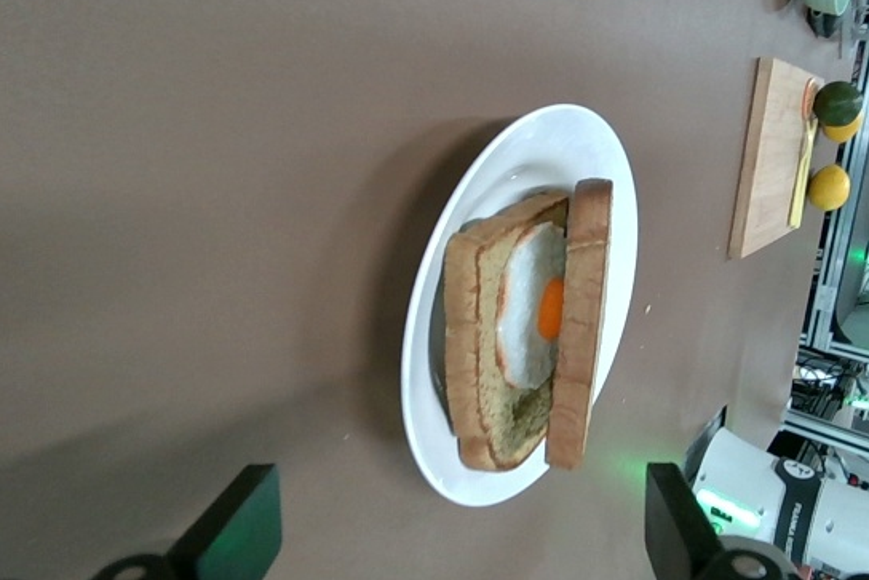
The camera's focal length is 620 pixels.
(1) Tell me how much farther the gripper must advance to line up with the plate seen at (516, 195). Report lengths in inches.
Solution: 7.3 in.
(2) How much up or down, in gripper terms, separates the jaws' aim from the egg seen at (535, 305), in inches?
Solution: 0.6 in up.
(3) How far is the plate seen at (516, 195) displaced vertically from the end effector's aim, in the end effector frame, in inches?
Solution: 2.8 in up.
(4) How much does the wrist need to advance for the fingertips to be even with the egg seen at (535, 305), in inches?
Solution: 6.1 in.
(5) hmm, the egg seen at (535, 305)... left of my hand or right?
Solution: Right.
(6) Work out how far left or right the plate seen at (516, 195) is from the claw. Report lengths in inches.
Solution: 0.7 in right.
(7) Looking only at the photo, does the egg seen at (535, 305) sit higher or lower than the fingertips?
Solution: Higher.
